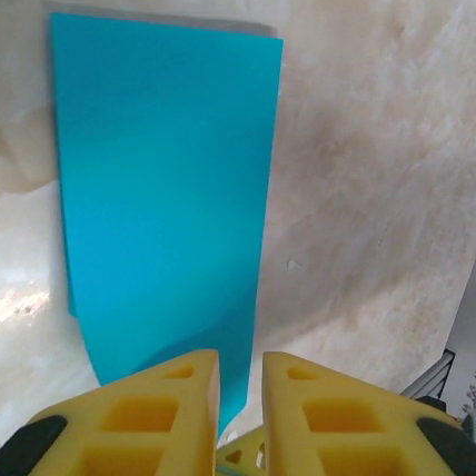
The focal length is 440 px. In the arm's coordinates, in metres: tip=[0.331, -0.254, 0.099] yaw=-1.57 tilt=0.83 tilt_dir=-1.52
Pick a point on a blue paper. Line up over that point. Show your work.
Blue paper: at (167, 108)
Where the gripper would land: (58, 245)
Error right in the image ≈ 0.045 m
Error up in the image ≈ 0.040 m
Image right, in the arm's axes = (cos(yaw), sin(yaw)) = (cos(-1.57), sin(-1.57)) = (0.001, -1.000)
Image up, in the arm's axes = (-sin(yaw), cos(yaw)) = (1.000, 0.001)
Move = error right × image right + error up × image up = 0.045 × (0.001, -1.000) + 0.040 × (1.000, 0.001) = (0.040, -0.045) m
Target = tip + move = (0.331, -0.254) + (0.040, -0.045) = (0.371, -0.299) m
Distance to move = √(0.040² + (-0.045)²) = 0.060 m
Lined up before moving (within 0.02 m)? 0.060 ≥ 0.02, so no
